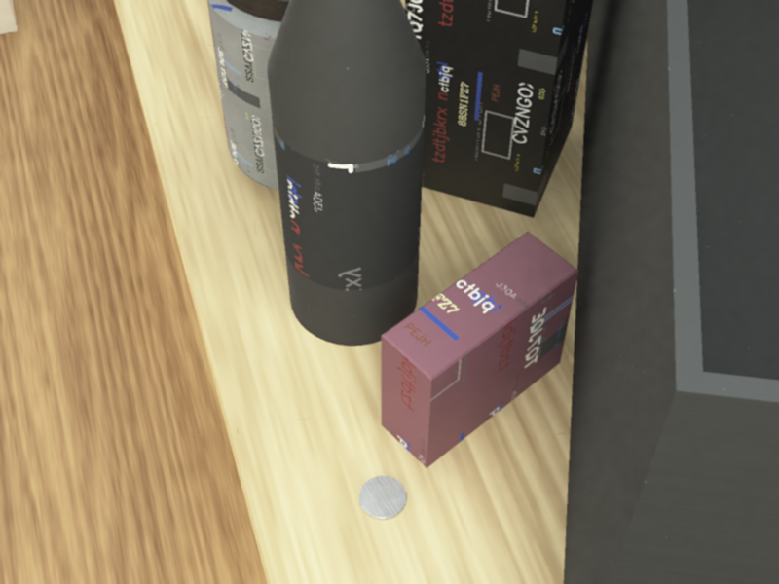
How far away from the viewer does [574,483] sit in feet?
1.50

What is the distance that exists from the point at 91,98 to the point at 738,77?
3.832ft

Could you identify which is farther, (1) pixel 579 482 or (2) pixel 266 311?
(2) pixel 266 311

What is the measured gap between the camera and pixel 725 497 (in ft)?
0.91

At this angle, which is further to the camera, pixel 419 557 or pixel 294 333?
pixel 294 333

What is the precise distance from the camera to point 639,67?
1.263 ft

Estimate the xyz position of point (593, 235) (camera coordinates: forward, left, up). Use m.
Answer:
(0.490, -0.086, 0.024)

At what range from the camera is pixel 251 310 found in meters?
0.54

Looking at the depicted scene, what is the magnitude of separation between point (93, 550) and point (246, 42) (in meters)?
0.81

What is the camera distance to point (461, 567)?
1.507 feet

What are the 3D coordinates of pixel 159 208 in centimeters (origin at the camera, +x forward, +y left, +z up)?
(149.4, 29.6, 10.7)

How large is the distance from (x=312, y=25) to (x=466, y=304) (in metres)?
0.12

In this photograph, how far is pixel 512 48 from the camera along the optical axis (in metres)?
0.50

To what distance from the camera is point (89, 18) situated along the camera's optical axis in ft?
5.71

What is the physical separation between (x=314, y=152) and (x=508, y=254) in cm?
9.4

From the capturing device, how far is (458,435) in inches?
19.24

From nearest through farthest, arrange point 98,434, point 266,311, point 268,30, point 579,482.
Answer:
1. point 579,482
2. point 268,30
3. point 266,311
4. point 98,434

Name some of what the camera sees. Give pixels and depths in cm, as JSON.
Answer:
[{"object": "box", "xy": [475, 347], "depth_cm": 44.7}]
